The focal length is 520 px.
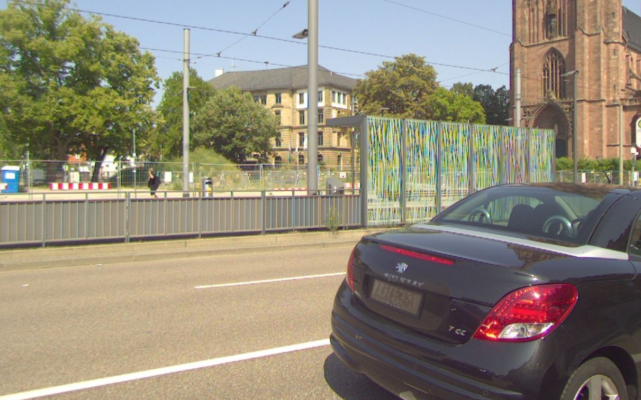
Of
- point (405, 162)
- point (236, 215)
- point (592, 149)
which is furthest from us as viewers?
point (592, 149)

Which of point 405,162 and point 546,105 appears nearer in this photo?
point 405,162

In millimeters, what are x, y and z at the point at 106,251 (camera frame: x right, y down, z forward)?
(-3789, 880, 9280)

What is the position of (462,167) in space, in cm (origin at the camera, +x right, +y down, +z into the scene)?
(393, -88, 1445)

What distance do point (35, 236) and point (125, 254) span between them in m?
1.57

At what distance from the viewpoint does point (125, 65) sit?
210ft

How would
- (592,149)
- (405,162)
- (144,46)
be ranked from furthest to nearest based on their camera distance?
1. (592,149)
2. (144,46)
3. (405,162)

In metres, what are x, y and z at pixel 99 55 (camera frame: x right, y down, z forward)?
(-26.22, -16.48, 60.81)

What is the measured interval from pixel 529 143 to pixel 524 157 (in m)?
0.60

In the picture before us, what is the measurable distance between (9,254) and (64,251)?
33.1 inches

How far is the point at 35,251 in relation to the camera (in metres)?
9.06

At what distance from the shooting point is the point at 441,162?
14.1 metres

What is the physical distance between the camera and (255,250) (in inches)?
405

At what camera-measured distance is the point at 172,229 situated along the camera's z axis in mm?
10435

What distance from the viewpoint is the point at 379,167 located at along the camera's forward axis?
1307 centimetres

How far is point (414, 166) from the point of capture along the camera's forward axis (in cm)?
1365

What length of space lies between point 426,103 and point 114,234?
67844 mm

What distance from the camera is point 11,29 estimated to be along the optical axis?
5080cm

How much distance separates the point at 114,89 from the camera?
5651 cm

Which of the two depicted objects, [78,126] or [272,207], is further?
[78,126]

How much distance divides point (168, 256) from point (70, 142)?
5660 cm

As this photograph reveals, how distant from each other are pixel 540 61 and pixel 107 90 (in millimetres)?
60849

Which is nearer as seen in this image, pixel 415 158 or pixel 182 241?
pixel 182 241
